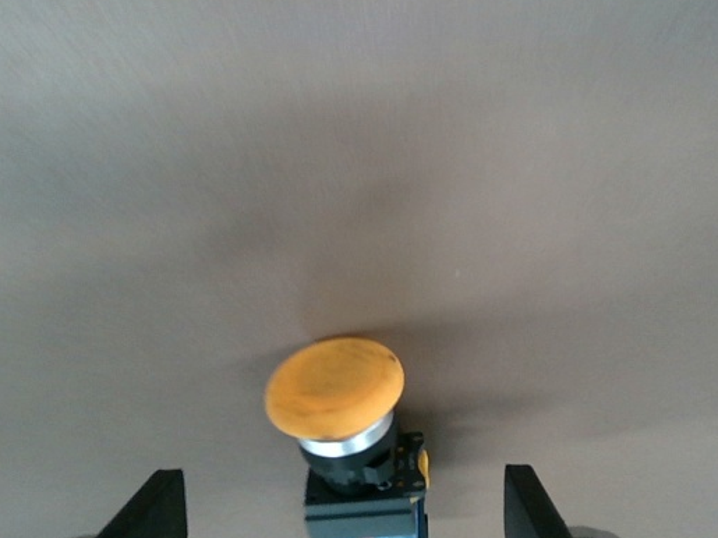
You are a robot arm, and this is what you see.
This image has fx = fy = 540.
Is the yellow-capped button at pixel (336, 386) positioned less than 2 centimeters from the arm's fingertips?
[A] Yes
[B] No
[B] No
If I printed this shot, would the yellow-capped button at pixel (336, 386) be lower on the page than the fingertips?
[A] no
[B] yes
[A] no
